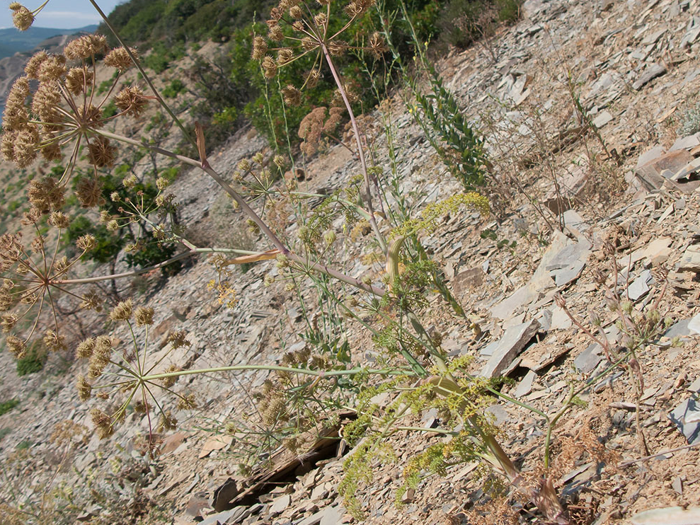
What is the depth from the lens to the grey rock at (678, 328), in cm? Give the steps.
Edge pixels: (663, 335), (689, 331)
True span across the line of sight ≈ 9.5 cm
Span in the image = sqrt((689 - 663)^2 + (335 - 331)^2) = 26 px
Focal length ≈ 530 px
Distance from the camera = focal length * true span / span in the image = 530 * 9.5 / 26 = 193.7 cm
